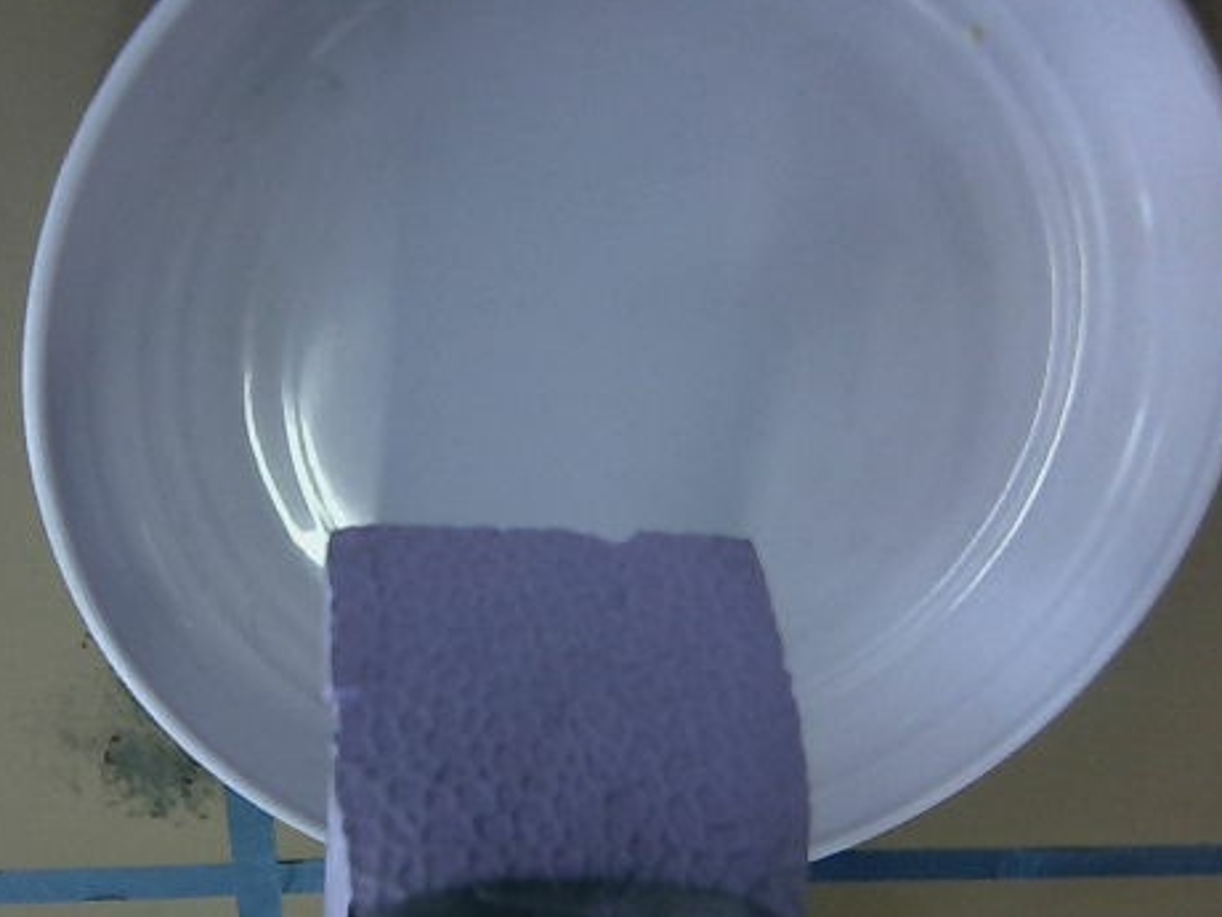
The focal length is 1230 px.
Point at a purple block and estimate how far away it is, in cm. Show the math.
Pixel: (567, 705)
Endpoints: (338, 719), (797, 734)
Size in pixels = sqrt((797 - 338)^2 + (734 - 719)^2) = 459 px
Actual size: about 5.5 cm
Distance from the camera = focal length * actual size / size in pixels = 1230 * 5.5 / 459 = 14.7 cm
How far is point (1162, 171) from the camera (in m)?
0.19
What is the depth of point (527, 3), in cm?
18.7
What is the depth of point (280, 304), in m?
0.21
